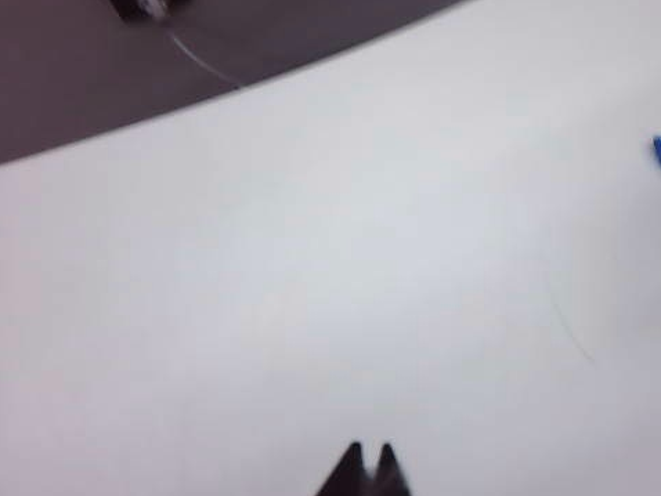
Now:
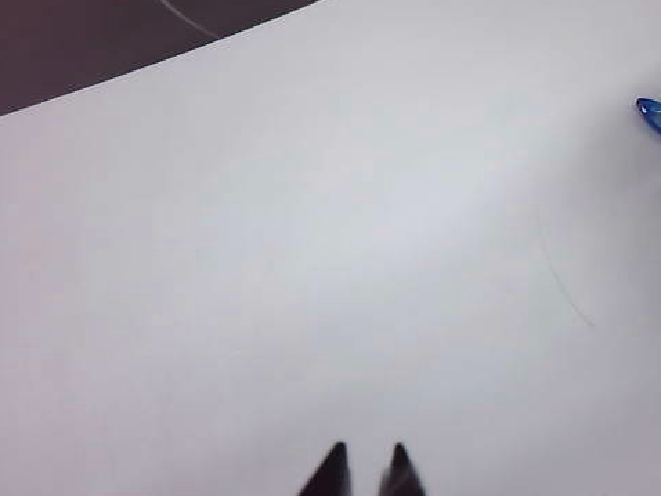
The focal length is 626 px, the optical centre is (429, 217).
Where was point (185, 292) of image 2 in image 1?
[209, 330]
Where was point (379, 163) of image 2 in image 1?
[396, 208]
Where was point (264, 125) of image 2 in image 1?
[288, 171]
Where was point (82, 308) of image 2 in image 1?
[109, 345]
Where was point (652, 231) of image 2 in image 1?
[656, 277]
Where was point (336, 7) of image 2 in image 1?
[357, 62]
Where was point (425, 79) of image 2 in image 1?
[440, 129]
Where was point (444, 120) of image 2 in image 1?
[458, 169]
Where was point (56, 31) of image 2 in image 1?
[77, 74]
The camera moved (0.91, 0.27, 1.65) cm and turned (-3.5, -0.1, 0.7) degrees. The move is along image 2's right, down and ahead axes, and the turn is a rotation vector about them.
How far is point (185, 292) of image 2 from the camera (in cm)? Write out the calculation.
Match in image 1: (209, 330)
Lens distortion: small
Corrected for the turn = (209, 330) rotated by (3.5, 0.1, -0.7) degrees = (213, 293)
Disparity in x = 213 - 185 = 28 px
Pixels from centre = 213 - 429 = -216 px
Depth = (focal length * move right - pixels from centre * move ahead) / disparity = (626 * 0.91 - (-216) * 1.65) / 28 = (569.66 - (-356.4)) / 28 = 926.06 / 28 = 33.1 cm
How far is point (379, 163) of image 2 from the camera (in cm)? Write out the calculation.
Match in image 1: (396, 208)
Lens distortion: small
Corrected for the turn = (396, 208) rotated by (3.5, 0.1, -0.7) degrees = (397, 170)
Disparity in x = 397 - 379 = 18 px
Pixels from centre = 397 - 429 = -32 px
Depth = (focal length * move right - pixels from centre * move ahead) / disparity = (626 * 0.91 - (-32) * 1.65) / 18 = (569.66 - (-52.8)) / 18 = 622.46 / 18 = 34.6 cm
